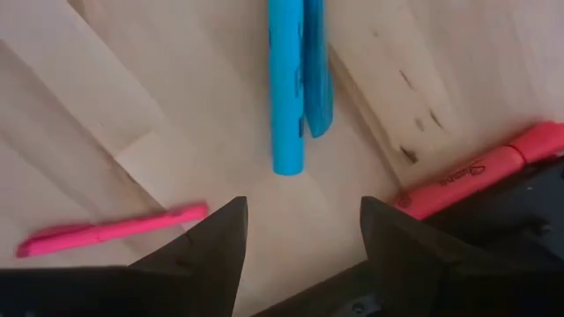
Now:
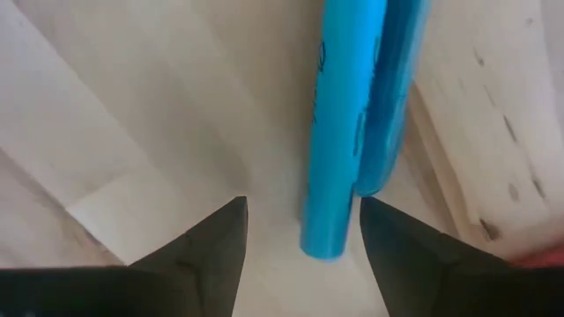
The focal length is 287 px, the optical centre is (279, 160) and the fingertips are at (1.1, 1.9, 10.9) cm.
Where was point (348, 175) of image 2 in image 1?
[293, 110]
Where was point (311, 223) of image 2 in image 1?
[277, 151]
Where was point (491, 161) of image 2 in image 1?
[398, 103]
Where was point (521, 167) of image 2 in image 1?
[421, 106]
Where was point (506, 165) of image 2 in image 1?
[410, 106]
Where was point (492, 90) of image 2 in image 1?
[387, 53]
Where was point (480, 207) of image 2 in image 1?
[399, 137]
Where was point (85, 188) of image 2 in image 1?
[127, 142]
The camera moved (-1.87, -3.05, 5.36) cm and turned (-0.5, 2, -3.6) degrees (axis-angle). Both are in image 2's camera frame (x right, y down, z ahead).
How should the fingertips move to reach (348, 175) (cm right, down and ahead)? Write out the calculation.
Same point in image 1: (293, 110)
Lens distortion: small
Corrected for the turn = (293, 110) rotated by (0.5, -2, 3.6) degrees = (286, 108)
Parallax in y = 108 - 175 = -67 px
Pixels from centre = 108 - 160 = -52 px
Depth = (focal length × move down - pixels from centre × move ahead) / parallax = (287 × (-3.05) - (-52) × 5.36) / (-67) = (-875.35 - (-278.72)) / (-67) = -596.63 / (-67) = 8.9 cm
Right of the camera = (x - centre x) × depth / focal length = (348 - 279) × 8.9 / 287 = 2.1 cm
Down from the camera = (y - centre y) × depth / focal length = (175 - 160) × 8.9 / 287 = 0.5 cm
Offset = (right, down, depth) - fingertips = (2.1, 0.5, 8.9) - (1.1, 1.9, 10.9) = (1.0, -1.4, -2.0) cm
Is that point where the fingertips would close? no
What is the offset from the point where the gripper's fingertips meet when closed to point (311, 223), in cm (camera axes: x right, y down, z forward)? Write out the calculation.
Same point in image 1: (277, 151)
Lens distortion: small
Corrected for the turn = (277, 151) rotated by (0.5, -2, 3.6) degrees = (268, 148)
Parallax in y = 148 - 223 = -75 px
Pixels from centre = 148 - 160 = -12 px
Depth = (focal length × move down - pixels from centre × move ahead) / parallax = (287 × (-3.05) - (-12) × 5.36) / (-75) = (-875.35 - (-64.32)) / (-75) = -811.03 / (-75) = 10.8 cm
Right of the camera = (x - centre x) × depth / focal length = (311 - 279) × 10.8 / 287 = 1.2 cm
Down from the camera = (y - centre y) × depth / focal length = (223 - 160) × 10.8 / 287 = 2.4 cm
Offset = (right, down, depth) - fingertips = (1.2, 2.4, 10.8) - (1.1, 1.9, 10.9) = (0.1, 0.5, -0.1) cm
Is that point where the fingertips would close? yes
